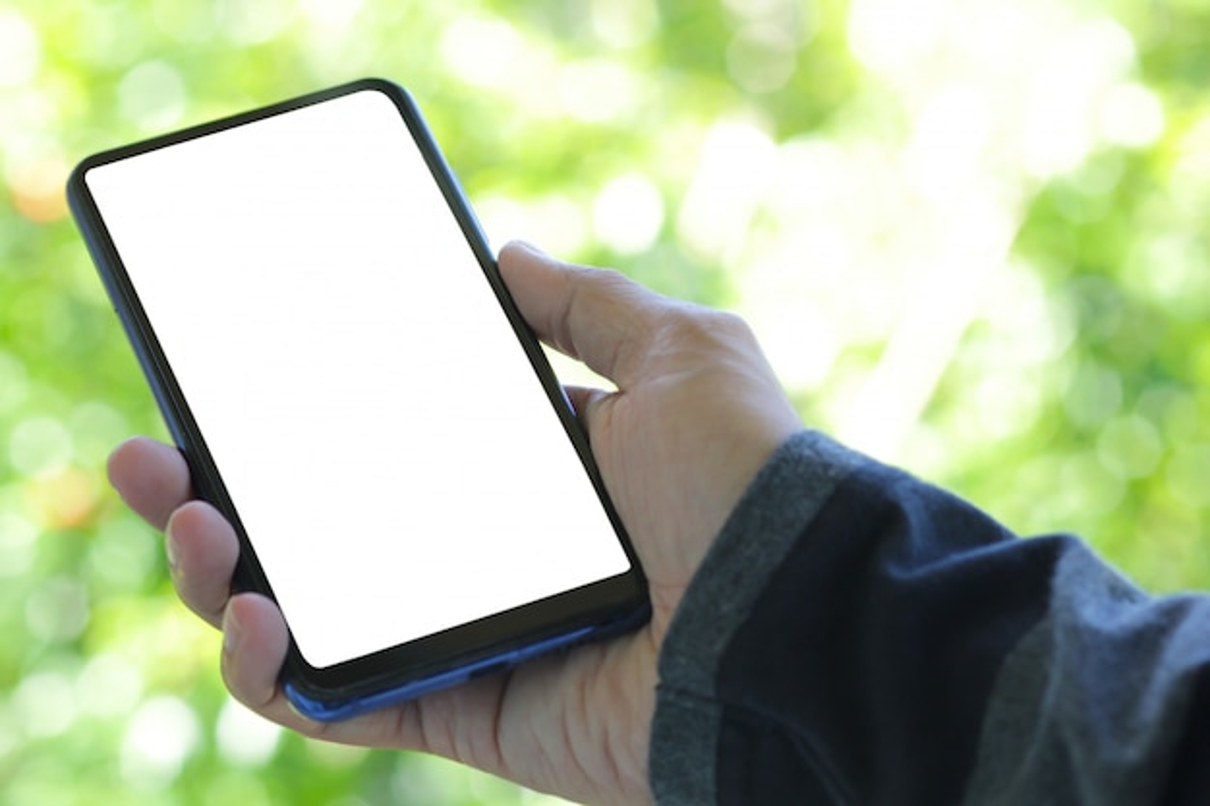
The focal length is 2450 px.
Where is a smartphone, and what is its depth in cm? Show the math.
Position in the image: (358, 393)
Edges: (201, 126), (515, 660)
Apparent span = sqrt((515 - 201)^2 + (660 - 126)^2) = 619 px
True span ≈ 13.2 cm
Depth = focal length * true span / apparent span = 2450 * 13.2 / 619 = 52.2 cm
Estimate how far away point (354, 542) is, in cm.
50.9
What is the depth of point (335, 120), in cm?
55.2
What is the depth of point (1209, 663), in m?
0.409
